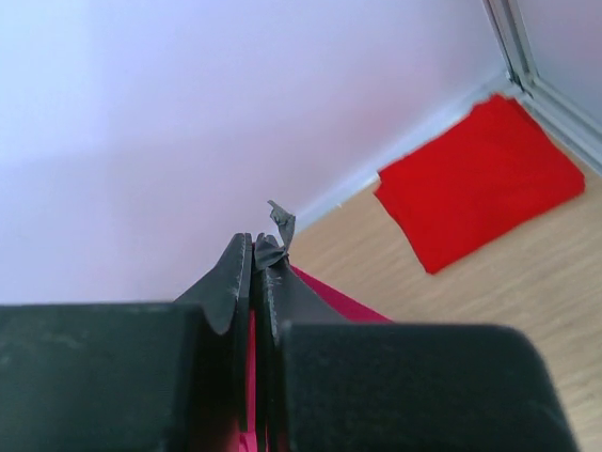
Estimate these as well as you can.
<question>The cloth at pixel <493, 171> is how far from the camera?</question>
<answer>61.5 cm.</answer>
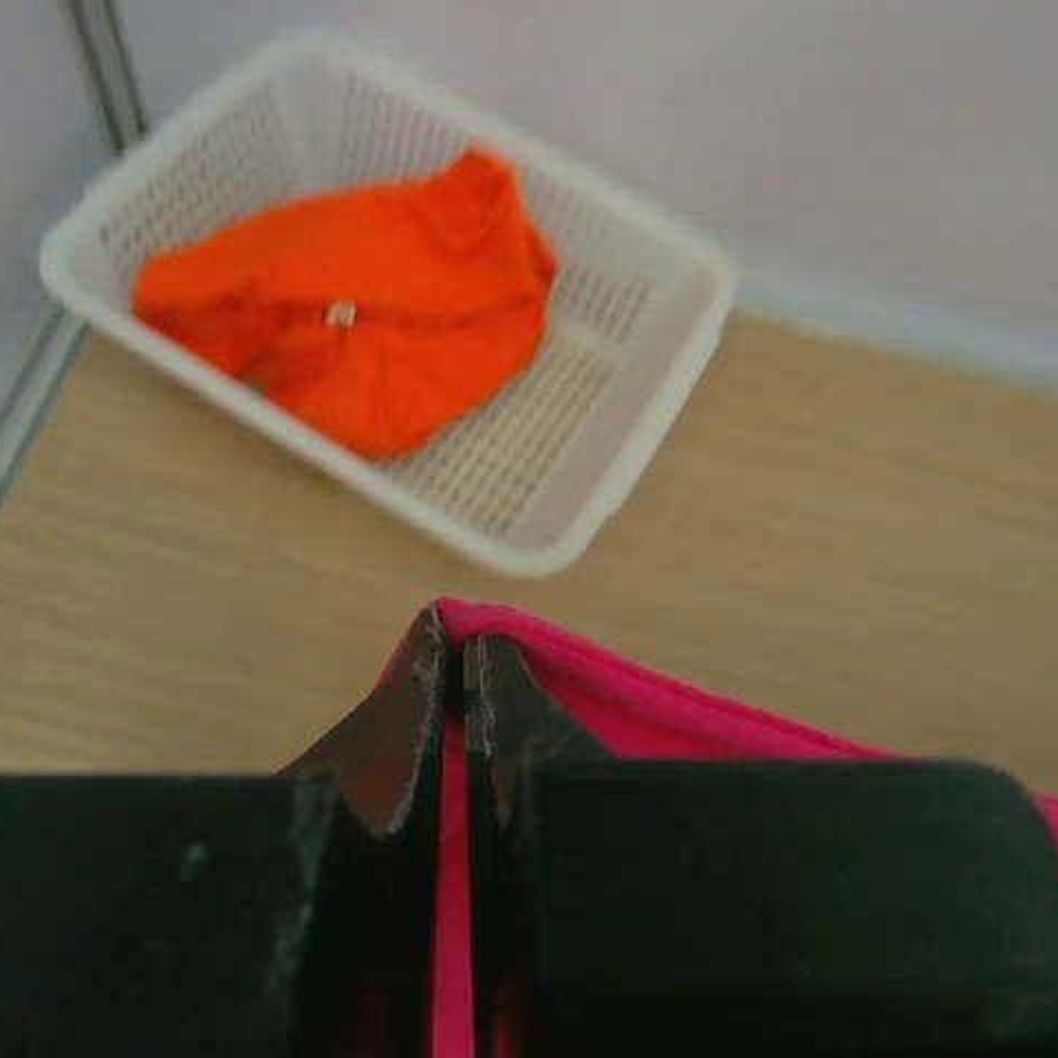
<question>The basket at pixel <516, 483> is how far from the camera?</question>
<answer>56.4 cm.</answer>
